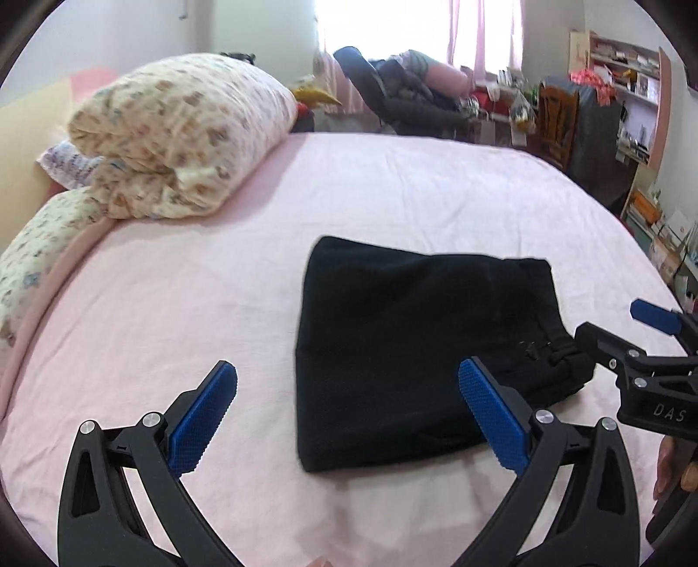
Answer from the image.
Between the rolled floral quilt @ (175, 135) and the pink bed sheet @ (183, 305), the more distant from the lens is the rolled floral quilt.
Between the surface at (123, 341) and the surface at (306, 463), the more distant from the lens is the surface at (123, 341).
Between the surface at (567, 391) and the surface at (125, 255), the more distant from the lens is the surface at (125, 255).
Between the surface at (258, 286) and the surface at (441, 214), the more distant from the lens is the surface at (441, 214).
The direct distance between the pink bed sheet @ (183, 305) and the rolled floral quilt @ (175, 135) works out to 35.1 cm.
